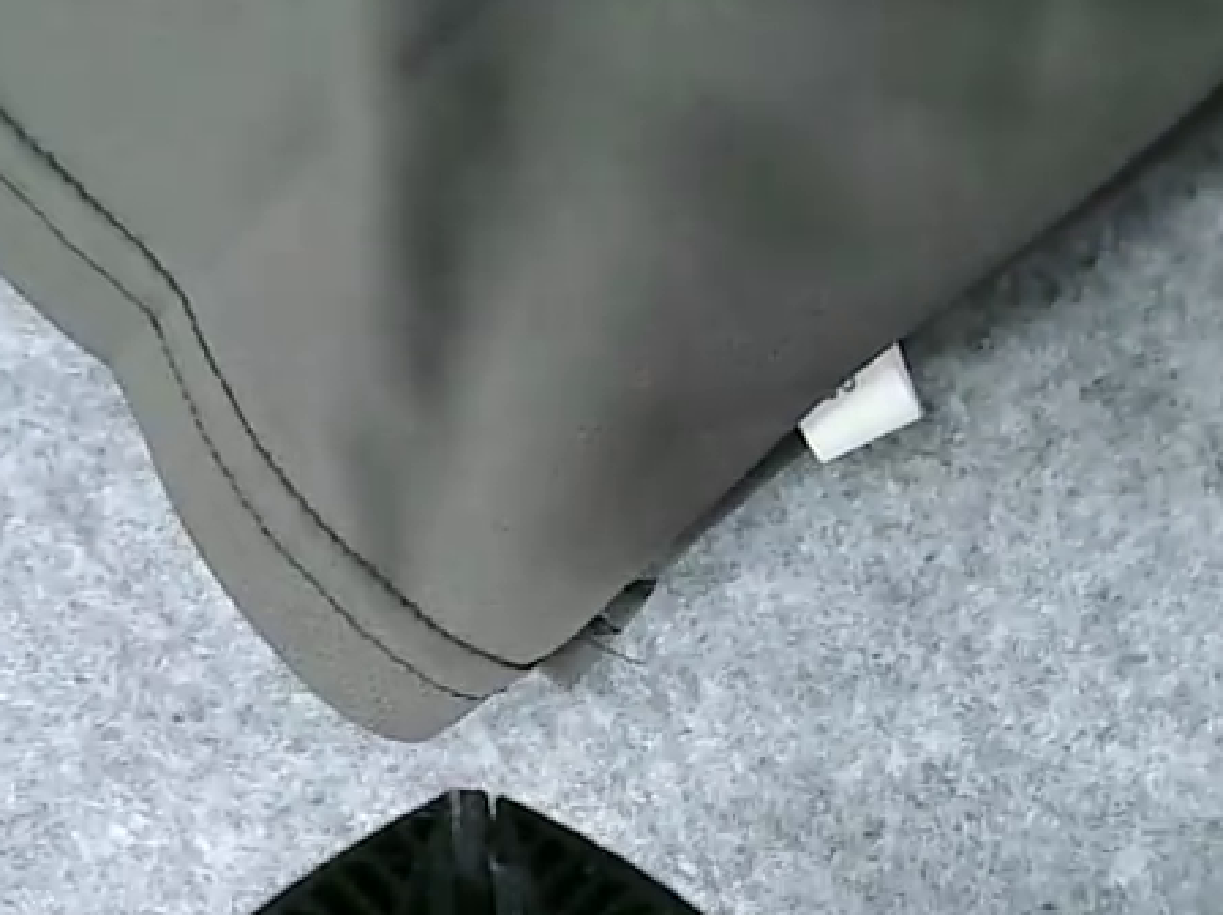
- length of the white tag at (864, 404): 0.015 meters
- the olive shirt at (513, 290) depth from viewpoint: 0.158 meters
